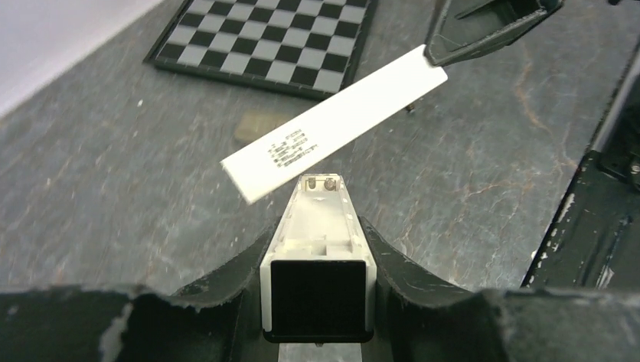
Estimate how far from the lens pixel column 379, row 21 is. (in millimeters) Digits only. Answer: 546
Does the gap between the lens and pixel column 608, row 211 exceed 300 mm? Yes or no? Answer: yes
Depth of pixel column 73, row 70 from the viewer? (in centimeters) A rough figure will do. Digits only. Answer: 53
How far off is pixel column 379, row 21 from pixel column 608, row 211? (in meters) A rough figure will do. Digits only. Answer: 0.42
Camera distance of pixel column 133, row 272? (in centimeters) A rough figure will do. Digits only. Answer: 38
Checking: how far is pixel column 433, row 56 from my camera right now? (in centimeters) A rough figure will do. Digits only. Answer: 21
